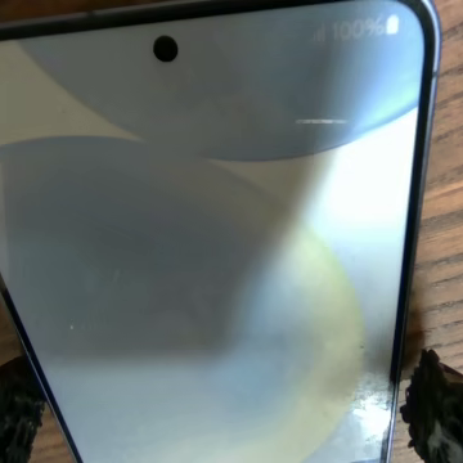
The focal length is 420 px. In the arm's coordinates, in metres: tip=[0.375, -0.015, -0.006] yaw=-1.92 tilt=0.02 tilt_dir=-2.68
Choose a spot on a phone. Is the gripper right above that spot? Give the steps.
Phone: at (181, 142)
Spot straight below the gripper: (228, 380)
Gap right in the image ≈ -0.008 m
Gap up in the image ≈ 0.056 m
Image right, in the arm's axes = (cos(yaw), sin(yaw)) = (cos(-1.92), sin(-1.92)) = (-0.342, -0.940)
Image up, in the arm's axes = (-sin(yaw), cos(yaw)) = (0.940, -0.342)
Move = gap right * image right + gap up * image up = -0.008 * (-0.342, -0.940) + 0.056 * (0.940, -0.342) = (0.055, -0.012) m
Goal = tip + move = (0.375, -0.015) + (0.055, -0.012) = (0.430, -0.027) m
Length of the move = sqrt(0.055^2 + (-0.012)^2) = 0.056 m
Lined up (within 0.02 m)? 0.056 >= 0.02, so no
